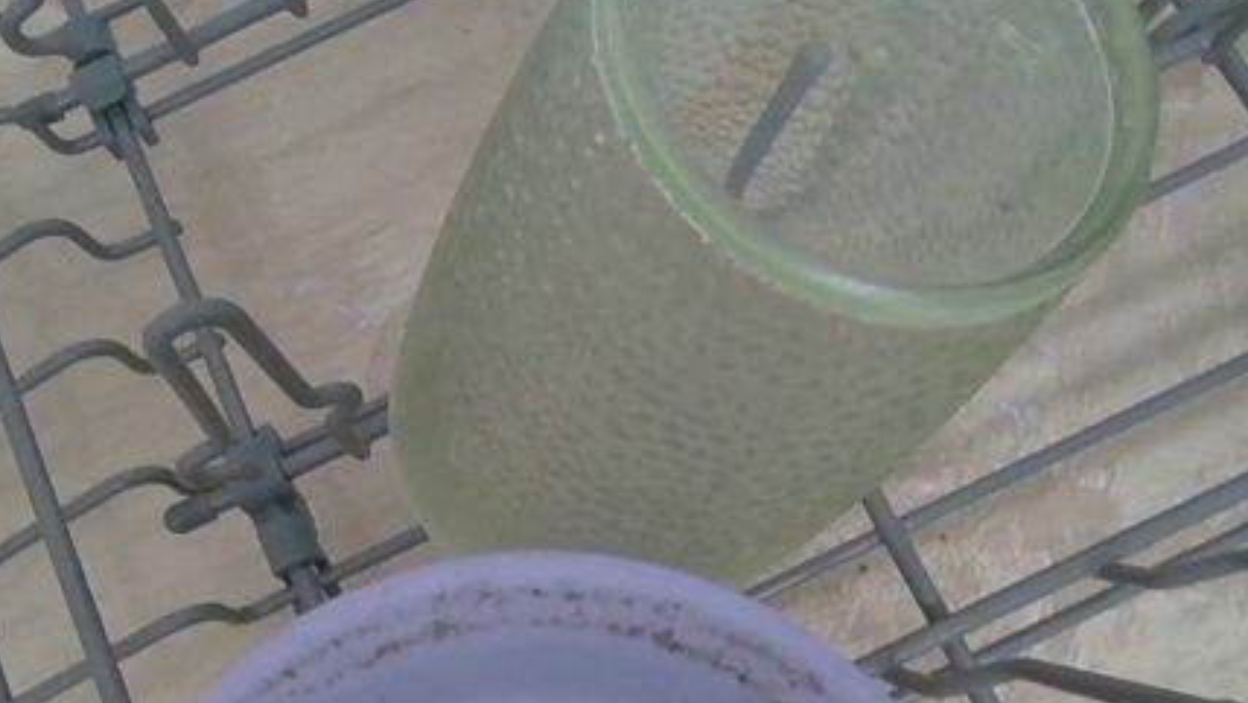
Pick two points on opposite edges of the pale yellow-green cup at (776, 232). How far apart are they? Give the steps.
Actual size: about 5.8 cm
Edges: (523, 66), (991, 374)
Size in pixels = sqrt((991 - 523)^2 + (374 - 66)^2) = 560 px
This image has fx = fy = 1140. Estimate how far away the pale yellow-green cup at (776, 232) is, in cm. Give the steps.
Depth = focal length * actual size / size in pixels = 1140 * 5.8 / 560 = 11.8 cm
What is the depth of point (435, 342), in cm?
15.9
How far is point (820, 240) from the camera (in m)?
0.106
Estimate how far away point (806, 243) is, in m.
0.105
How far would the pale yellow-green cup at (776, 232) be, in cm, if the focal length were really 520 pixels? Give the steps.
Depth = focal length * actual size / size in pixels = 520 * 5.8 / 560 = 5.4 cm
